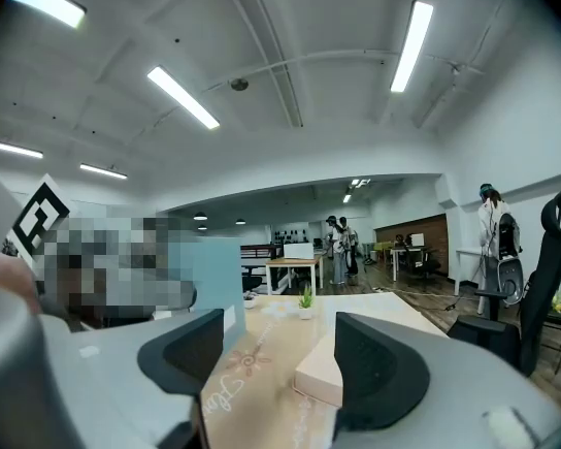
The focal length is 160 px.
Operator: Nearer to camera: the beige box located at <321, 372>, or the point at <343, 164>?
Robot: the beige box located at <321, 372>
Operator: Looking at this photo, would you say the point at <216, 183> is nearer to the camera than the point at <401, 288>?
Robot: no
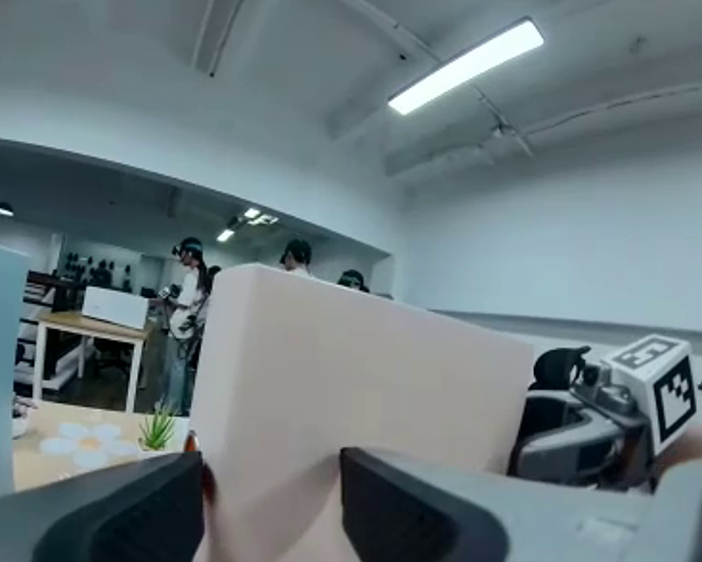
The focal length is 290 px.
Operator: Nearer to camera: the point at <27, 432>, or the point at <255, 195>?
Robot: the point at <27, 432>
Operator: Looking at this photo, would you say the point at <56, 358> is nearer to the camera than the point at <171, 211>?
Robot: yes
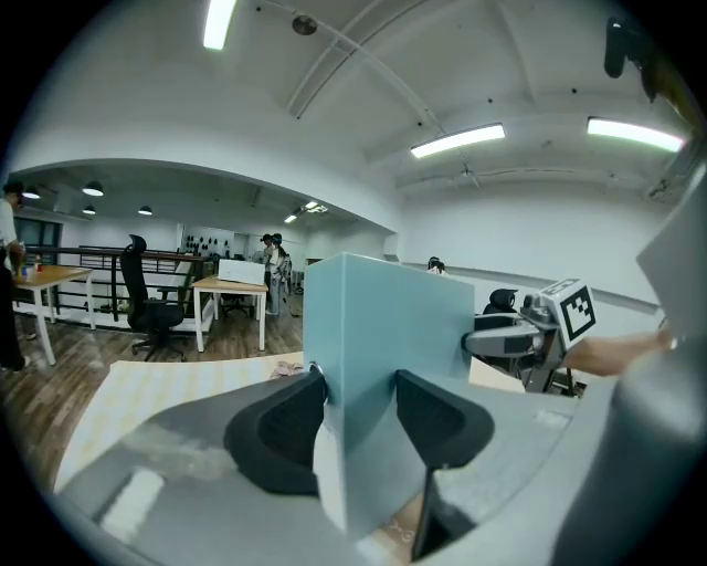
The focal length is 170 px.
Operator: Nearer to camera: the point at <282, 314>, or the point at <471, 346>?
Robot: the point at <471, 346>
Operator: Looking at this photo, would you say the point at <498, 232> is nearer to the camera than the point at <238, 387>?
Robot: no
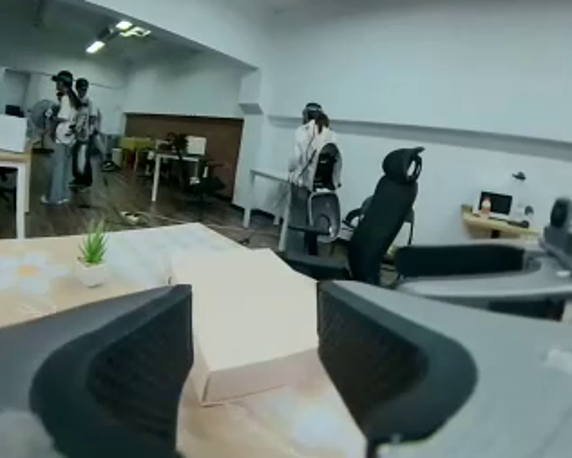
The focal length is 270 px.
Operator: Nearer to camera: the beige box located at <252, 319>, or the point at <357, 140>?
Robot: the beige box located at <252, 319>
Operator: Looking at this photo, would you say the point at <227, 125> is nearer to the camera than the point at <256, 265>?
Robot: no
